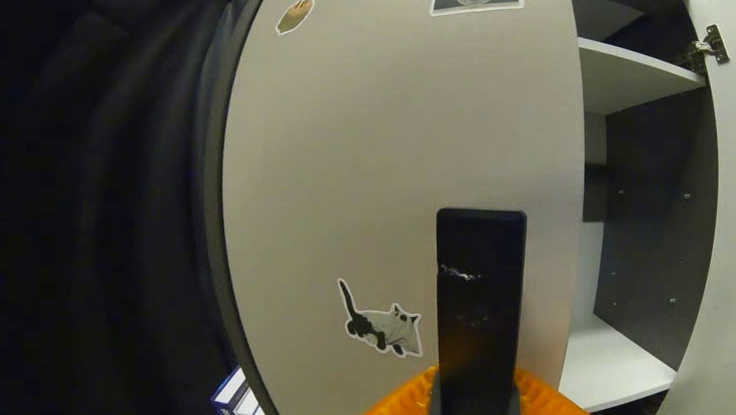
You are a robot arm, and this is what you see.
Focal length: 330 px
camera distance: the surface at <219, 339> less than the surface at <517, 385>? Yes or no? No.
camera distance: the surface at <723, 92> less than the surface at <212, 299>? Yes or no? Yes.
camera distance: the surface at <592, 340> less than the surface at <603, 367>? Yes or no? No.
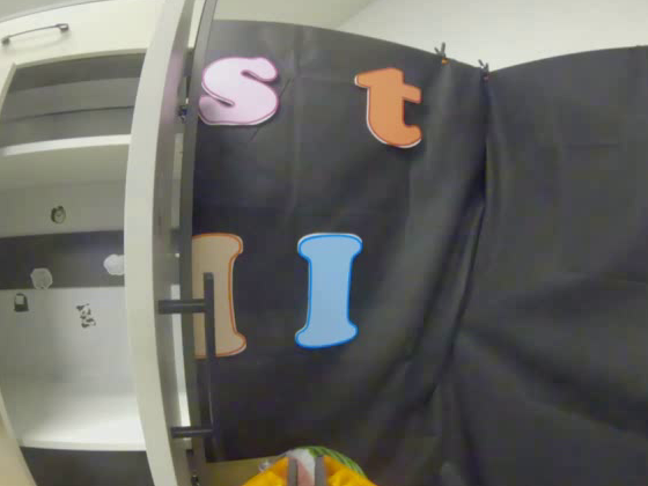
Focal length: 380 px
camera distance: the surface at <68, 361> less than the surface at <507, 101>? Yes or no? Yes.
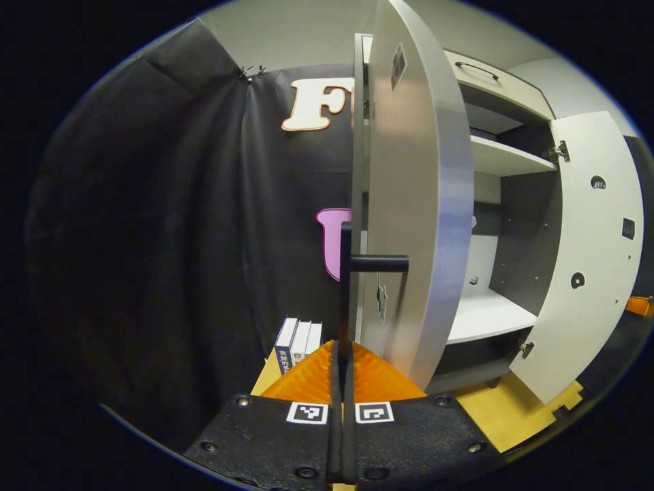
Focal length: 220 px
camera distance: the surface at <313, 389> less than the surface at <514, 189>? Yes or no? Yes.
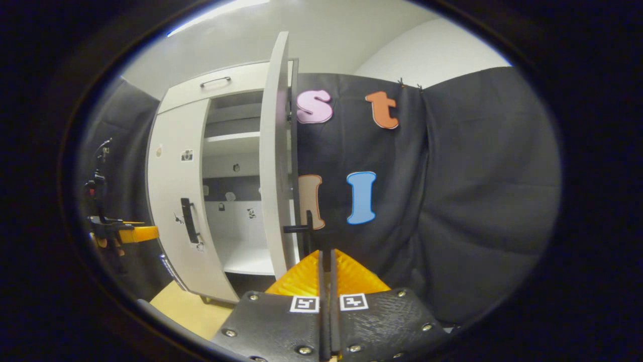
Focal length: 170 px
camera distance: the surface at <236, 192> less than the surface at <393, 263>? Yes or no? Yes.
